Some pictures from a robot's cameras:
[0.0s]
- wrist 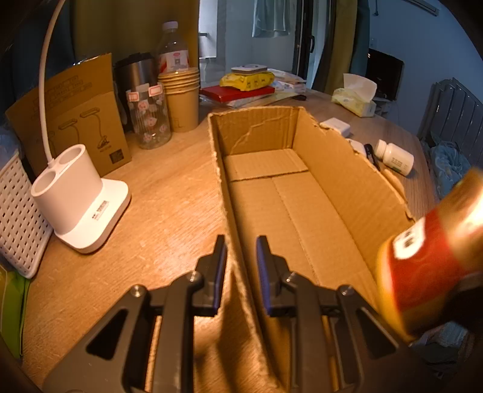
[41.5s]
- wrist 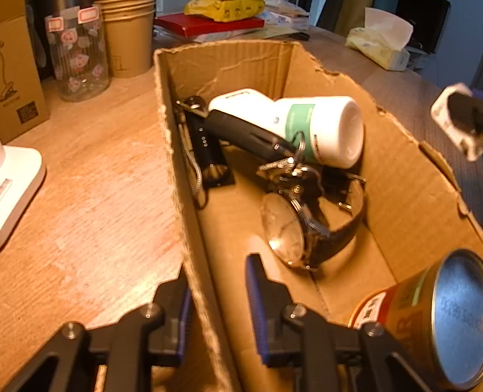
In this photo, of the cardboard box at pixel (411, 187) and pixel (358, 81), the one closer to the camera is the cardboard box at pixel (411, 187).
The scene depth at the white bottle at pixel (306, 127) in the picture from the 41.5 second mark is 0.141m.
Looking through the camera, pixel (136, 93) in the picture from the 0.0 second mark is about 0.206m away.
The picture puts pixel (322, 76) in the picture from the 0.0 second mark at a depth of 0.921m.
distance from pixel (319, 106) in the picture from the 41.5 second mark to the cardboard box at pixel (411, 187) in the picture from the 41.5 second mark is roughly 0.070m
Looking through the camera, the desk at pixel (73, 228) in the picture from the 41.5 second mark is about 0.135m away.
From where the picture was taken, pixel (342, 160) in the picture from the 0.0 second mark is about 0.161m away.
